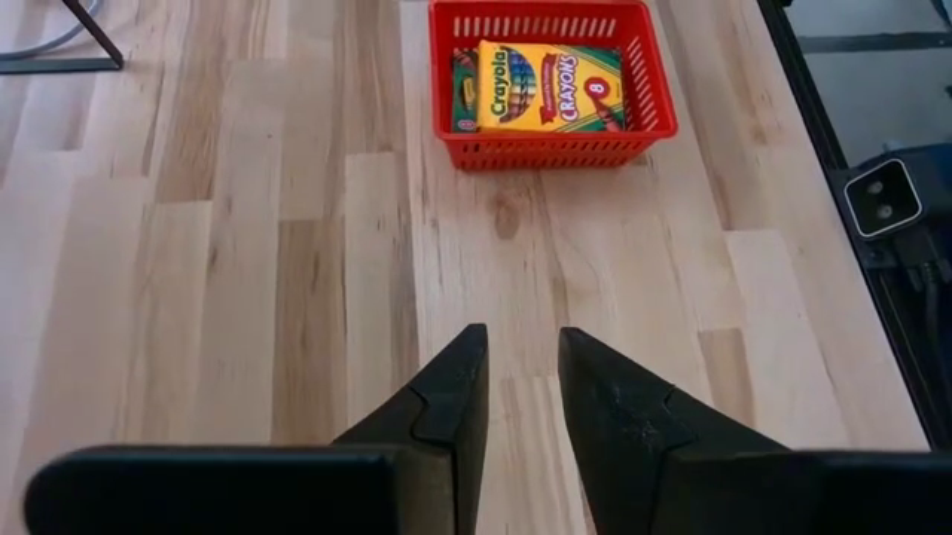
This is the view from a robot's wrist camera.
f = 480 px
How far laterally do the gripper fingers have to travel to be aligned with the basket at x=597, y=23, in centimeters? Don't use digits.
Right seven centimetres

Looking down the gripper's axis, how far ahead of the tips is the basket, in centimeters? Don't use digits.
Twenty-nine centimetres

